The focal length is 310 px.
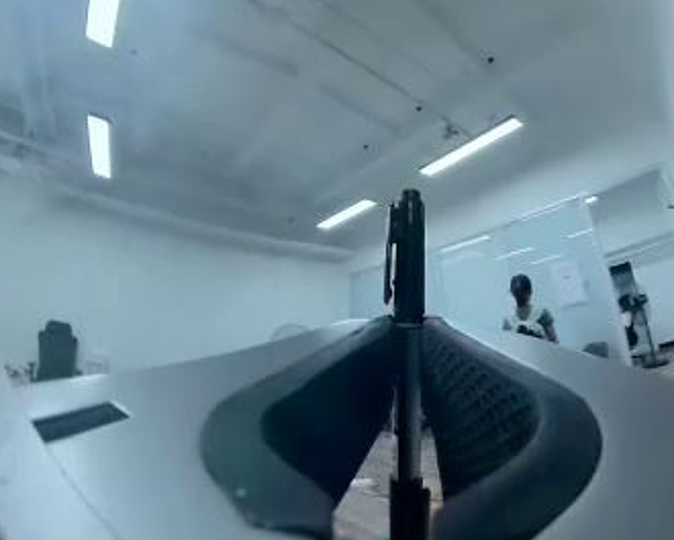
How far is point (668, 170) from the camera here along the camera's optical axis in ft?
6.268

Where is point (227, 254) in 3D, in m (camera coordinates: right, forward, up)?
(-1.913, 5.554, 0.215)

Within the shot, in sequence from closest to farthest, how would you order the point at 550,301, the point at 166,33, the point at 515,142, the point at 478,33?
the point at 478,33, the point at 166,33, the point at 550,301, the point at 515,142

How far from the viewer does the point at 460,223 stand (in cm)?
435.7

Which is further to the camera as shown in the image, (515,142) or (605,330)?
(515,142)

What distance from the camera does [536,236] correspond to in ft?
10.908

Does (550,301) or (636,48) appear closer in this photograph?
(636,48)

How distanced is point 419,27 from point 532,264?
10.077 ft

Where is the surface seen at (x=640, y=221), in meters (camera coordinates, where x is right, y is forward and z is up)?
(5.289, 3.835, 0.464)

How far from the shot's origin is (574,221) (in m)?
2.898

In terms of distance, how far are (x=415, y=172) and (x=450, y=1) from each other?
296.3 centimetres

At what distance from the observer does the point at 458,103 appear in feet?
10.685

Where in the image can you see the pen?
[407,332]

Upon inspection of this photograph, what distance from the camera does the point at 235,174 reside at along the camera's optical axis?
5.225 m

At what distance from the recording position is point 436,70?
2819 millimetres

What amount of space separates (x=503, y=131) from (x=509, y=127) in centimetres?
7.8

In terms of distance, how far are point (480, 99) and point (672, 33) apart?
2.685m

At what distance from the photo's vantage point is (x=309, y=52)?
2762mm
